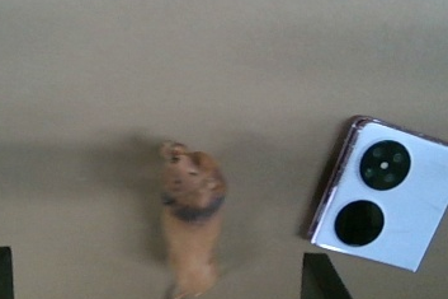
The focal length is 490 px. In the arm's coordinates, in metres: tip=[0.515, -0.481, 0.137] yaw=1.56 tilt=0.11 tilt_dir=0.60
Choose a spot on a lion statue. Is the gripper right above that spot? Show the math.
Lion statue: at (192, 224)
Spot straight below the gripper: (157, 160)
Error right in the picture: about 0.016 m
Error up in the picture: about -0.016 m
Picture right, in the arm's axes = (cos(yaw), sin(yaw)) = (cos(1.56), sin(1.56)) = (0.011, 1.000)
Picture up, in the arm's axes = (-sin(yaw), cos(yaw)) = (-1.000, 0.011)
Move = error right * picture right + error up * picture up = 0.016 * (0.011, 1.000) + (-0.016) * (-1.000, 0.011) = (0.016, 0.016) m
New position = tip + move = (0.515, -0.481) + (0.016, 0.016) = (0.531, -0.465) m
Distance to move = sqrt(0.016^2 + 0.016^2) = 0.023 m
Lined up (within 0.02 m)? 0.023 >= 0.02, so no
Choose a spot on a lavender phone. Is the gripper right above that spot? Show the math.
Lavender phone: at (390, 196)
Spot straight below the gripper: (157, 160)
Error right in the picture: about 0.139 m
Error up in the picture: about -0.025 m
Picture right, in the arm's axes = (cos(yaw), sin(yaw)) = (cos(1.56), sin(1.56)) = (0.011, 1.000)
Picture up, in the arm's axes = (-sin(yaw), cos(yaw)) = (-1.000, 0.011)
Move = error right * picture right + error up * picture up = 0.139 * (0.011, 1.000) + (-0.025) * (-1.000, 0.011) = (0.027, 0.139) m
New position = tip + move = (0.515, -0.481) + (0.027, 0.139) = (0.542, -0.342) m
Distance to move = sqrt(0.027^2 + 0.139^2) = 0.142 m
Lined up (within 0.02 m)? 0.142 >= 0.02, so no
